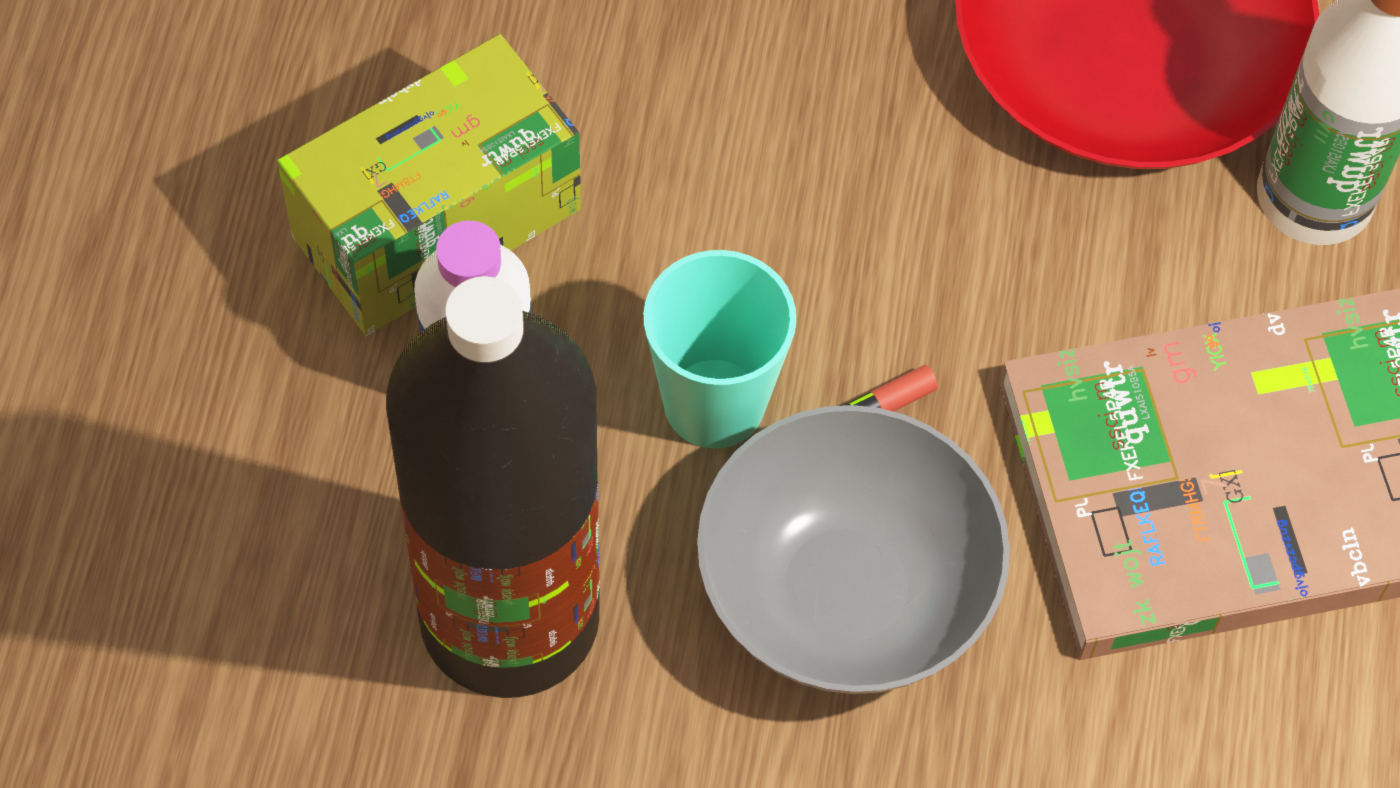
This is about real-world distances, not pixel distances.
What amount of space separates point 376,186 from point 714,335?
184mm

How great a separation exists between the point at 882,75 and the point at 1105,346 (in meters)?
0.205

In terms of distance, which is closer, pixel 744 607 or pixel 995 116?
pixel 744 607

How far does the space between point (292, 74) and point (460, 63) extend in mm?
129

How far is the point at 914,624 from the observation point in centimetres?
146.1

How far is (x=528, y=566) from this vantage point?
1.309 m

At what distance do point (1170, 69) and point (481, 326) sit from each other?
1.850ft

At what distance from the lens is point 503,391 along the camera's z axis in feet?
3.965

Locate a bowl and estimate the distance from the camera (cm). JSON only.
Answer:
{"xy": [853, 549], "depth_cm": 148.0}

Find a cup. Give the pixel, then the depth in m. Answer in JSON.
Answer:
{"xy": [718, 339], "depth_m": 1.510}

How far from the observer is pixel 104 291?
60.59 inches

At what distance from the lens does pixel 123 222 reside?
1.557m

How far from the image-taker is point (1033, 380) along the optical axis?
1.502 metres

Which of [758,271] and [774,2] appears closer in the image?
[758,271]

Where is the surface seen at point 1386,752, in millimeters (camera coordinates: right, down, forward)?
(329, 172, 1443)

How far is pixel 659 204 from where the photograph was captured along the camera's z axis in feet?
5.151

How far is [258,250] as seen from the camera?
1.552m

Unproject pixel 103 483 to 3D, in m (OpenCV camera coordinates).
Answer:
(-0.295, 0.044, 1.490)

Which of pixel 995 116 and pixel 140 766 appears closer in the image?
pixel 140 766
